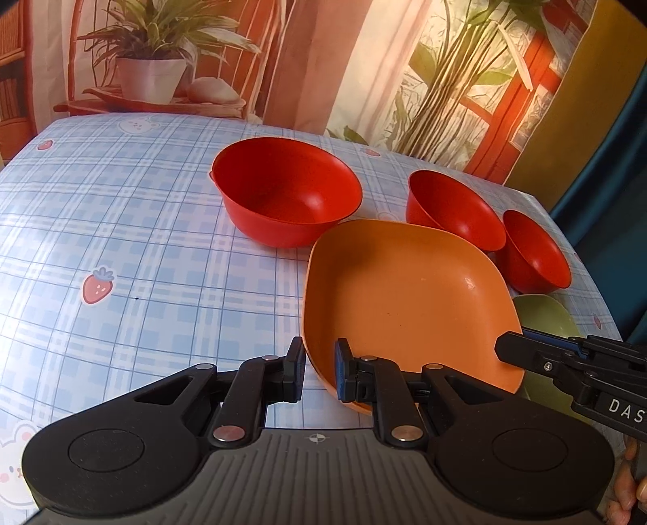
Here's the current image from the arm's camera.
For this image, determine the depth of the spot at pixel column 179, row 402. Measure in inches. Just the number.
3

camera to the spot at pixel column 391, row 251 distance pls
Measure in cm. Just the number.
21

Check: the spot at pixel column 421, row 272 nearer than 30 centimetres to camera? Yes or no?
Yes.

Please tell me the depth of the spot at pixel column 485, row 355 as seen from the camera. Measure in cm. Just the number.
16

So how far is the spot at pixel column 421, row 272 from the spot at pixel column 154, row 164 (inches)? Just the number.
10

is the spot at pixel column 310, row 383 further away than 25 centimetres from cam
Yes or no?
No.

